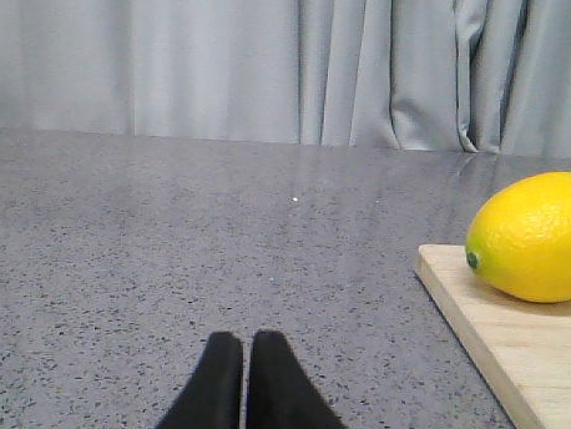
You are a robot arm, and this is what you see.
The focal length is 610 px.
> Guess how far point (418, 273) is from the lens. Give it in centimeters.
around 38.7 cm
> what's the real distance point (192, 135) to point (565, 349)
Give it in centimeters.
around 50.0 cm
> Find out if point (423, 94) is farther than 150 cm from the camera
nope
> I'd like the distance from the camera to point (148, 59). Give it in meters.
around 0.673 m
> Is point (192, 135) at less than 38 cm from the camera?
nope
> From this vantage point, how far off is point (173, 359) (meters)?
around 0.285 m
